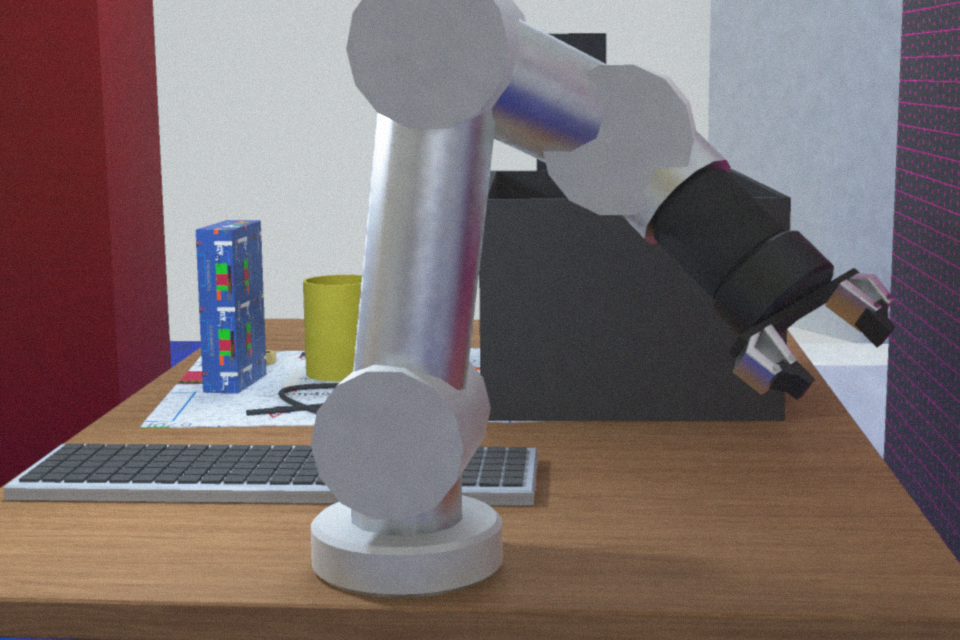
> please estimate depth for the box near (231, 305)
Tell me briefly.
Around 1.50 meters.
> What distance separates the point at (667, 338) from the camera? Tell me briefly.
Depth: 1.37 meters.
> Which is nearer in depth, the point at (736, 389) or the keyboard near (235, 475)? Tell me briefly.
The keyboard near (235, 475) is in front.
> The point at (124, 455) — depth? Tell me briefly.
1.22 meters, roughly.
> Next, the distance between the mug near (331, 325) and the box near (231, 305). Tell me briefly.
approx 0.12 meters
> Need depth of the mug near (331, 325) from the camera. Tell me briefly.
Approximately 1.56 meters.
> Check: the point at (743, 168) nearer than 3 meters to camera? Yes or no?
no
